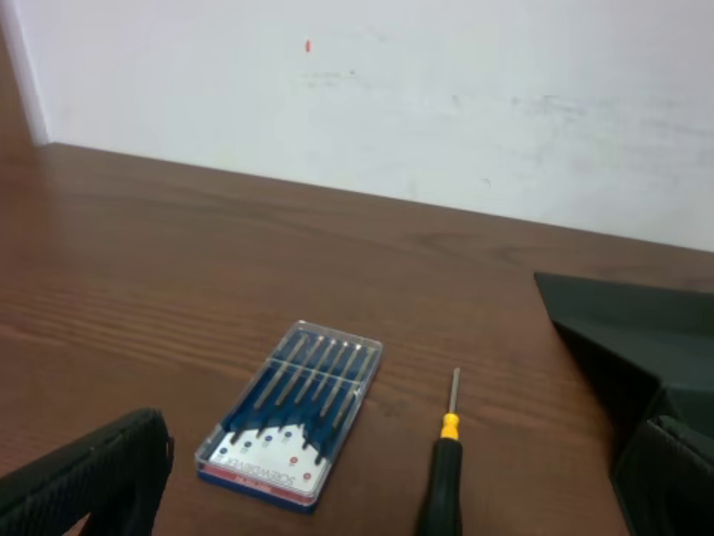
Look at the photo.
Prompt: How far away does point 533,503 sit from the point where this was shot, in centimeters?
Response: 26.5 cm

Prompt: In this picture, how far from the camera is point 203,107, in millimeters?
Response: 622 mm

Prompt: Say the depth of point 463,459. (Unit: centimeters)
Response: 29.0 cm

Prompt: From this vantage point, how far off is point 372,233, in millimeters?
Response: 534 mm

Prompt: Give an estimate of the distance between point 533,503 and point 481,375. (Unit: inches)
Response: 4.1 in

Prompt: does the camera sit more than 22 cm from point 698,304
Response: Yes

